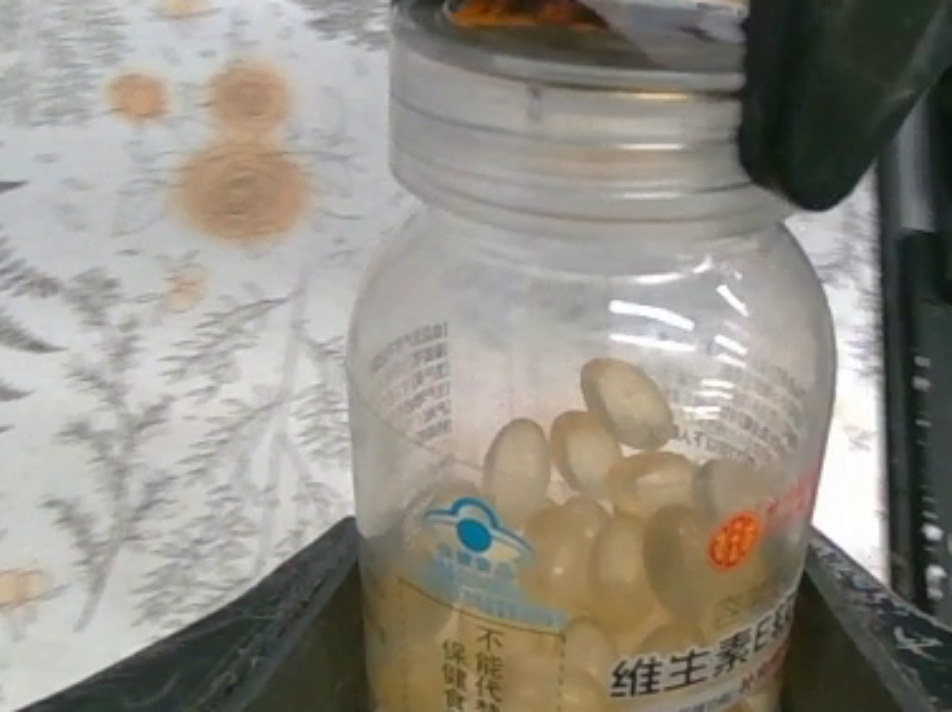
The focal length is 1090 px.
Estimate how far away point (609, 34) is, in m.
0.09
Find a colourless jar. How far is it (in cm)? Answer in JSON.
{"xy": [589, 332], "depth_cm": 9.4}
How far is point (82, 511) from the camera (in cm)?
32.7
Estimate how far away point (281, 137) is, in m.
0.40
